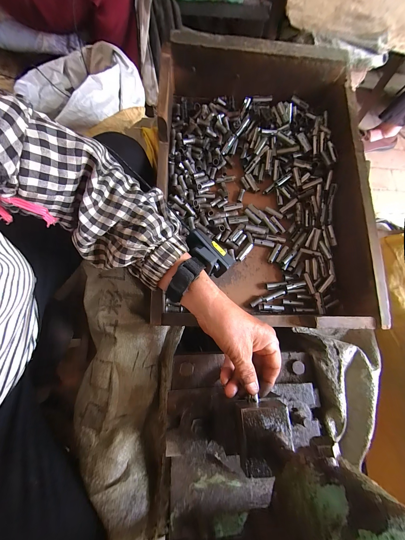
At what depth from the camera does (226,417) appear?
259 millimetres

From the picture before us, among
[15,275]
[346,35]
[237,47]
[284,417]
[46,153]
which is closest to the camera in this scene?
[46,153]

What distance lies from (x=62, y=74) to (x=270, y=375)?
101.0 centimetres

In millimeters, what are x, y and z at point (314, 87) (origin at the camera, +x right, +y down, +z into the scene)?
(212, -346, 407)

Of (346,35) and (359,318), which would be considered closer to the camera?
(359,318)

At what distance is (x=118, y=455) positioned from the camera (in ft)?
0.957

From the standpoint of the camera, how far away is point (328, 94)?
16.09 inches

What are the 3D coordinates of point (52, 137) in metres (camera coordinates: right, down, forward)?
(-0.141, -0.124, 0.202)

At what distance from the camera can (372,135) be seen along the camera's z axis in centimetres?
99.4

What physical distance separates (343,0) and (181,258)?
90.4 cm

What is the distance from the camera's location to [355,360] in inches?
12.88

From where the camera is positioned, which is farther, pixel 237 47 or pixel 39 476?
pixel 237 47

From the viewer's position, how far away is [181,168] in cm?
37.9

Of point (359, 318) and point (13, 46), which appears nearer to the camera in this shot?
point (359, 318)

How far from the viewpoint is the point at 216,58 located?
1.193ft

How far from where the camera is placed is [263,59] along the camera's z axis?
0.363 meters

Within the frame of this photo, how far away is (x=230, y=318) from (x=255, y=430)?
0.113 metres

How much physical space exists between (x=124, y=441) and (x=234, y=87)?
0.623m

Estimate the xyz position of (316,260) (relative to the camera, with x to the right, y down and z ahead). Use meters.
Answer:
(0.204, -0.016, 0.386)

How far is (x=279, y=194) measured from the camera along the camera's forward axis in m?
0.410

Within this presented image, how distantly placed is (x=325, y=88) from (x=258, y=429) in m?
0.563

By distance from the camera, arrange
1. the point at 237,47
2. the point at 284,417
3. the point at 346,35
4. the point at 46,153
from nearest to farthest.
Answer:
the point at 46,153 → the point at 284,417 → the point at 237,47 → the point at 346,35

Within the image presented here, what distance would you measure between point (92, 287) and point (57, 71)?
2.529 ft
